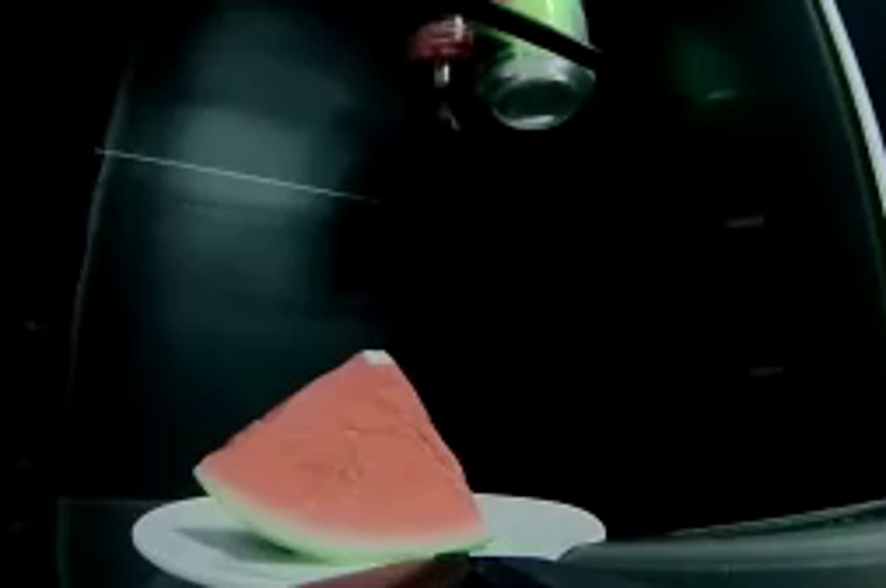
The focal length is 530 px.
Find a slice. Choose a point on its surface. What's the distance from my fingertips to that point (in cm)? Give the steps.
Where the fingertips would meet: pixel (505, 545), depth ~ 11.0 cm
Slice: pixel (348, 470), depth ~ 15.4 cm
Forward = object depth - fingertip depth = 15.4 - 11.0 = 4.4 cm
Right of the fingertips ~ -4.5 cm
Down from the fingertips ~ -0.2 cm
Distance = sqrt(forward**2 + right**2 + down**2) = sqrt(4.4**2 + (-4.5)**2 + (-0.2)**2) = 6.3 cm
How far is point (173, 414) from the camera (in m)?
0.296
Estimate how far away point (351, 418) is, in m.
0.160
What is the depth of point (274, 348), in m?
0.334
